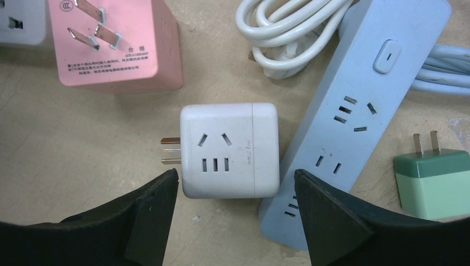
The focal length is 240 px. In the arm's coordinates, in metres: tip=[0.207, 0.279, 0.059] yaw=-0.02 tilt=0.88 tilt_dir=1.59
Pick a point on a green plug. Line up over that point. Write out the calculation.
Green plug: at (432, 183)
Where the gripper would land: (236, 178)
Offset right in the image: about 0.134 m
Offset up in the image: about -0.004 m
Image right, in the arm's axes = (cos(yaw), sin(yaw)) = (cos(-0.02), sin(-0.02)) = (1.000, -0.020)
Image up, in the arm's axes = (-sin(yaw), cos(yaw)) = (0.020, 1.000)
Move = offset right * image right + offset up * image up = 0.134 * (1.000, -0.020) + (-0.004) * (0.020, 1.000) = (0.134, -0.007) m
Goal = tip + move = (0.207, 0.279) + (0.134, -0.007) = (0.341, 0.272) m
Distance to move = sqrt(0.134^2 + (-0.007)^2) = 0.134 m
Already lined up (within 0.02 m)? 0.134 >= 0.02, so no
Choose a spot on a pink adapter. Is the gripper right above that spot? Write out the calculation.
Pink adapter: at (116, 55)
Where the gripper would land: (236, 178)
Offset right in the image: about -0.067 m
Offset up in the image: about 0.072 m
Image right, in the arm's axes = (cos(yaw), sin(yaw)) = (cos(-0.02), sin(-0.02)) = (1.000, -0.020)
Image up, in the arm's axes = (-sin(yaw), cos(yaw)) = (0.020, 1.000)
Move = offset right * image right + offset up * image up = -0.067 * (1.000, -0.020) + 0.072 * (0.020, 1.000) = (-0.066, 0.073) m
Goal = tip + move = (0.207, 0.279) + (-0.066, 0.073) = (0.141, 0.352) m
Distance to move = sqrt((-0.066)^2 + 0.073^2) = 0.098 m
Lined up (within 0.02 m)? 0.098 >= 0.02, so no
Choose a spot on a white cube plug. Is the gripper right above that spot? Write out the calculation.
White cube plug: at (228, 149)
Where the gripper would land: (236, 178)
Offset right in the image: about -0.003 m
Offset up in the image: about 0.018 m
Image right, in the arm's axes = (cos(yaw), sin(yaw)) = (cos(-0.02), sin(-0.02)) = (1.000, -0.020)
Image up, in the arm's axes = (-sin(yaw), cos(yaw)) = (0.020, 1.000)
Move = offset right * image right + offset up * image up = -0.003 * (1.000, -0.020) + 0.018 * (0.020, 1.000) = (-0.003, 0.018) m
Goal = tip + move = (0.207, 0.279) + (-0.003, 0.018) = (0.204, 0.297) m
Distance to move = sqrt((-0.003)^2 + 0.018^2) = 0.018 m
Lined up (within 0.02 m)? 0.018 < 0.02, so yes
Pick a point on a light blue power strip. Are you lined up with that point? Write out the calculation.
Light blue power strip: at (360, 105)
Where the gripper would land: (236, 178)
Offset right in the image: about 0.074 m
Offset up in the image: about 0.044 m
Image right, in the arm's axes = (cos(yaw), sin(yaw)) = (cos(-0.02), sin(-0.02)) = (1.000, -0.020)
Image up, in the arm's axes = (-sin(yaw), cos(yaw)) = (0.020, 1.000)
Move = offset right * image right + offset up * image up = 0.074 * (1.000, -0.020) + 0.044 * (0.020, 1.000) = (0.075, 0.043) m
Goal = tip + move = (0.207, 0.279) + (0.075, 0.043) = (0.282, 0.322) m
Distance to move = sqrt(0.075^2 + 0.043^2) = 0.086 m
Lined up (within 0.02 m)? 0.086 >= 0.02, so no
